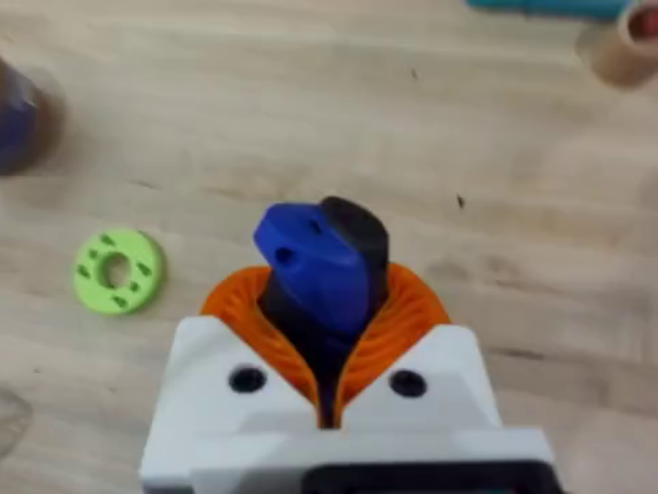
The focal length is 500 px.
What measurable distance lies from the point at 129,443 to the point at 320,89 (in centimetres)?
39.9

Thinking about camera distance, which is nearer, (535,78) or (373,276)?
(373,276)

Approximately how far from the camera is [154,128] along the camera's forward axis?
53.1cm

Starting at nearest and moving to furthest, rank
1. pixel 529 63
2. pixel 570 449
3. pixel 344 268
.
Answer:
1. pixel 344 268
2. pixel 570 449
3. pixel 529 63

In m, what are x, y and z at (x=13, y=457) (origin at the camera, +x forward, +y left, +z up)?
(0.492, 0.316, -0.211)

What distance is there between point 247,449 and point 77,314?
1.552ft

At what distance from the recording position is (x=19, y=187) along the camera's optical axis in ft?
1.769

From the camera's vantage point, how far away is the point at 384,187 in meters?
0.490

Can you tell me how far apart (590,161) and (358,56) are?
24.5 centimetres

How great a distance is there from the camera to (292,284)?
16.4cm

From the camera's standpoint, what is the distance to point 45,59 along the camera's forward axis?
563 mm

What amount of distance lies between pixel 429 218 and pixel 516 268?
0.089 metres

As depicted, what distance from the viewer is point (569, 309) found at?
0.452m

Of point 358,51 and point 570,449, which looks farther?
point 358,51

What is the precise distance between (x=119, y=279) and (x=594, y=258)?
1.480 feet

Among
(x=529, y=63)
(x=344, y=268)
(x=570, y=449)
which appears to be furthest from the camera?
(x=529, y=63)

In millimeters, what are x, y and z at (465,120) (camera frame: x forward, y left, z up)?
(491, -132, 124)

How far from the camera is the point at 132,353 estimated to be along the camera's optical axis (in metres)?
0.493

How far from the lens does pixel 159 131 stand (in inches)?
20.85

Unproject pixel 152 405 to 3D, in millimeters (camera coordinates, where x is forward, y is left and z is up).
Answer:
(483, 171, -154)

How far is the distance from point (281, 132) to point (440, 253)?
200 millimetres

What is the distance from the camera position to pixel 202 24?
1.794 feet

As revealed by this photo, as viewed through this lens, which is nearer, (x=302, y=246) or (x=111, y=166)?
(x=302, y=246)
